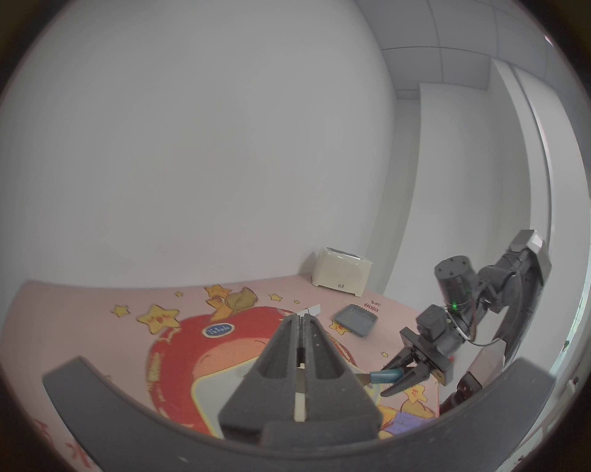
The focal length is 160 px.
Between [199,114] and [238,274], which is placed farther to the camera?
[238,274]

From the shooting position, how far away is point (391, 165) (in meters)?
1.538

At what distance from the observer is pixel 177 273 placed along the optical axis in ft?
1.102

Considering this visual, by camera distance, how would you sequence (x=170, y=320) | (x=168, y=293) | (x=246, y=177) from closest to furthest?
(x=170, y=320) < (x=168, y=293) < (x=246, y=177)

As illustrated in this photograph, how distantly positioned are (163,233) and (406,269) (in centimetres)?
155.2

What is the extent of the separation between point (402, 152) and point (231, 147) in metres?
1.870

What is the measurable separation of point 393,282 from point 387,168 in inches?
46.68

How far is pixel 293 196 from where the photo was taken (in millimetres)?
577

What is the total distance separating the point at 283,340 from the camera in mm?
62

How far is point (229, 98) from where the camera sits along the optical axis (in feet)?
0.998

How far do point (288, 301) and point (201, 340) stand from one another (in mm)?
281

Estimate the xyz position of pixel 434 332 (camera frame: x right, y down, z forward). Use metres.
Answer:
(0.159, 0.114, 0.134)

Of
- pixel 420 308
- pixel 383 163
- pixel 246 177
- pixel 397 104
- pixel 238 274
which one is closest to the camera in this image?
pixel 246 177

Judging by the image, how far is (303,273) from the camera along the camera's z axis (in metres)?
0.767

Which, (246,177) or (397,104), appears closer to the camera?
(246,177)

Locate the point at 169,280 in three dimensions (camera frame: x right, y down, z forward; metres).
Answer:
(-0.315, 0.109, 0.322)

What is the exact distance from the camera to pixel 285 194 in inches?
21.50

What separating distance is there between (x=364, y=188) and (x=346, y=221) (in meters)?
0.332

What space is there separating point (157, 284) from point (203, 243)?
0.156m

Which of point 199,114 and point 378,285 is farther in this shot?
point 378,285

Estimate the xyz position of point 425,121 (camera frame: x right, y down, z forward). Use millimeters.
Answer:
(1272, -1145, 1119)

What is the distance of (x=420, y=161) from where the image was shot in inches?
46.14

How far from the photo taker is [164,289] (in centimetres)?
31.0
